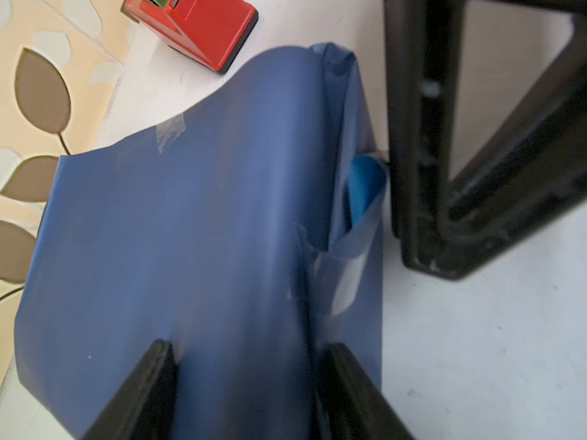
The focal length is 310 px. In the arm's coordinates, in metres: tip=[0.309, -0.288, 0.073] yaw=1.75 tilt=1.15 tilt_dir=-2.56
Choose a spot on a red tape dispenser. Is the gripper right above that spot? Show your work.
Red tape dispenser: pixel (199, 13)
Where the gripper would land: (249, 365)
Gap right in the picture ≈ -0.056 m
Gap up in the picture ≈ 0.237 m
Picture right, in the arm's axes = (cos(yaw), sin(yaw)) = (cos(1.75), sin(1.75)) = (-0.178, 0.984)
Picture up, in the arm's axes = (-sin(yaw), cos(yaw)) = (-0.984, -0.178)
Move = gap right * picture right + gap up * picture up = -0.056 * (-0.178, 0.984) + 0.237 * (-0.984, -0.178) = (-0.223, -0.097) m
Goal = tip + move = (0.309, -0.288) + (-0.223, -0.097) = (0.086, -0.385) m
Length of the move = sqrt((-0.223)^2 + (-0.097)^2) = 0.243 m
Lined up (within 0.02 m)? 0.243 >= 0.02, so no
